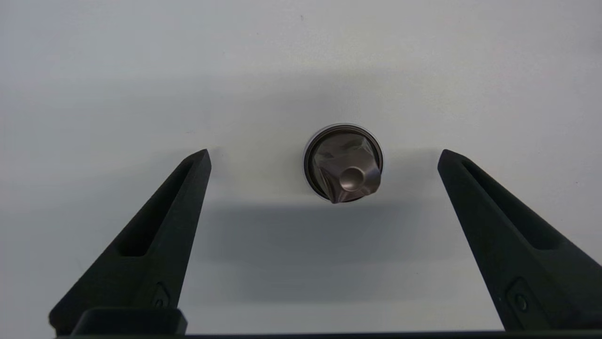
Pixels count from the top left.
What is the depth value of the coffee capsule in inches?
4 inches
